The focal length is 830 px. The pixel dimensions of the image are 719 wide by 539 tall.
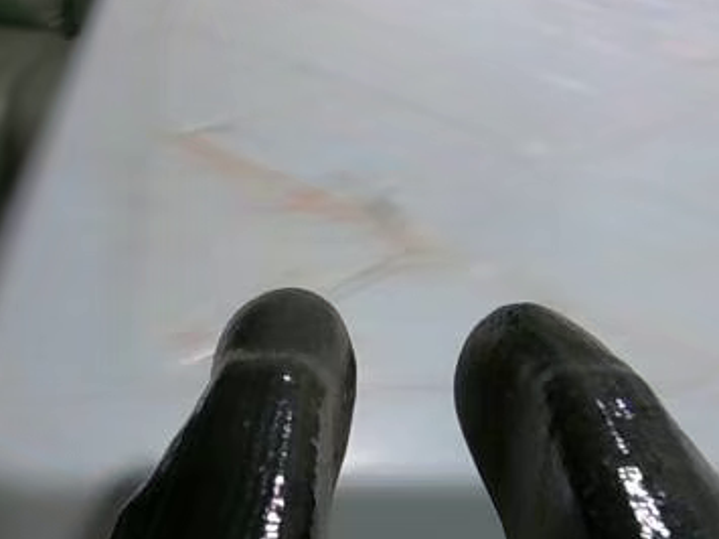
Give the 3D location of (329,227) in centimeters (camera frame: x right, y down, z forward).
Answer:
(-1.0, -1.4, 26.8)

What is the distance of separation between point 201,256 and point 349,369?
15.1cm

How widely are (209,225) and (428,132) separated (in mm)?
136

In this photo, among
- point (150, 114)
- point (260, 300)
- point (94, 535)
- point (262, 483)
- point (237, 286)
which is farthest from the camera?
point (150, 114)

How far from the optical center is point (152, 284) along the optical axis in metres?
0.22

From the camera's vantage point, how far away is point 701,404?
0.719 feet

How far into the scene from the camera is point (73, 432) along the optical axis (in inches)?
6.68

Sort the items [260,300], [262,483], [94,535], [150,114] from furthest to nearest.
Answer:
[150,114] > [94,535] > [260,300] > [262,483]

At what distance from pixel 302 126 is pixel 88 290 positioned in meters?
0.15

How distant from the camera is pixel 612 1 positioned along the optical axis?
28.43 inches

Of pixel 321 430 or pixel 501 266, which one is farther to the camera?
pixel 501 266

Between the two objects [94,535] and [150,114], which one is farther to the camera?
[150,114]

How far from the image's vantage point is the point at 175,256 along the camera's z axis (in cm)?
23.7

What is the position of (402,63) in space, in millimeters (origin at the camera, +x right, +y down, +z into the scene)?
(23, -111, 442)

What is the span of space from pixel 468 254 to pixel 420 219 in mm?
24

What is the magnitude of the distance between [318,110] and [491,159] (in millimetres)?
78

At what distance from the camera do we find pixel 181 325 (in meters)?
0.21

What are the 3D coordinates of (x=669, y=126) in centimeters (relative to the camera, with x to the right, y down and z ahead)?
(16.0, -7.4, 42.7)

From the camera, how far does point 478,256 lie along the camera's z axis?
27.0 cm

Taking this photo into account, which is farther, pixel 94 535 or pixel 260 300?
pixel 94 535

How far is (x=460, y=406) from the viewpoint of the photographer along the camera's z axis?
105 millimetres

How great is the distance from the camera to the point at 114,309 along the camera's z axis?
0.689 ft

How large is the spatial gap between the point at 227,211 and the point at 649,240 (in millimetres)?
154
